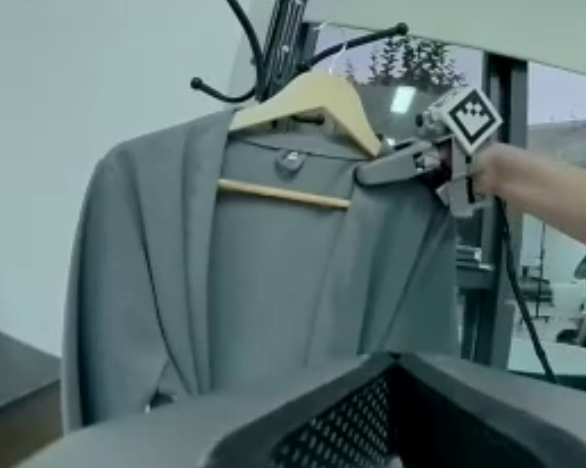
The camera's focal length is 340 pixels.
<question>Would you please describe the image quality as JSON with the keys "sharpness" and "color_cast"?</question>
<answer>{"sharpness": "somewhat soft", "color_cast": "greenish-blue"}</answer>
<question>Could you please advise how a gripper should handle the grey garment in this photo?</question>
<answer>Please grip the fabric gently and move it slowly so that it doesn't get pulled out of shape or snagged.</answer>
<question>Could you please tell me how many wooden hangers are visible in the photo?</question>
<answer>There is one wooden hanger visible.</answer>
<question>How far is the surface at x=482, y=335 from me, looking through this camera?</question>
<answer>Close to 0.907m.</answer>
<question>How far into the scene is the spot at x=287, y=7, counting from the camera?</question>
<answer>Around 0.511m.</answer>
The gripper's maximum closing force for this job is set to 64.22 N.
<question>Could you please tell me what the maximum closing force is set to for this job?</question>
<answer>The maximum closing force is set to 64.22 N.</answer>
